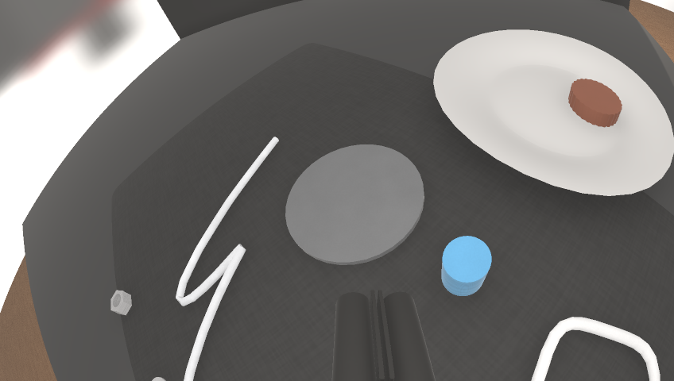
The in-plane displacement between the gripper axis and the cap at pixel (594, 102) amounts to 184 mm to the right and 77 mm up.
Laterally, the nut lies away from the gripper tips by 190 mm to the left.
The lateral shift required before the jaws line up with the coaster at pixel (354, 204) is 4 mm to the left.
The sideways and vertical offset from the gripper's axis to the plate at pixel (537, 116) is 138 mm to the right and 58 mm up.
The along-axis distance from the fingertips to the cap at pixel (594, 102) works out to 106 mm.
